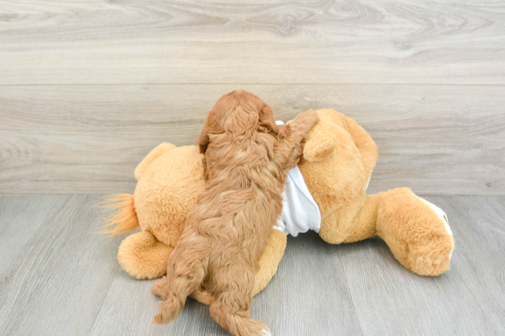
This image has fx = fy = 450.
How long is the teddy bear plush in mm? 481
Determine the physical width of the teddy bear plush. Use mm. 266
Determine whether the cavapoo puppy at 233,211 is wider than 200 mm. No.
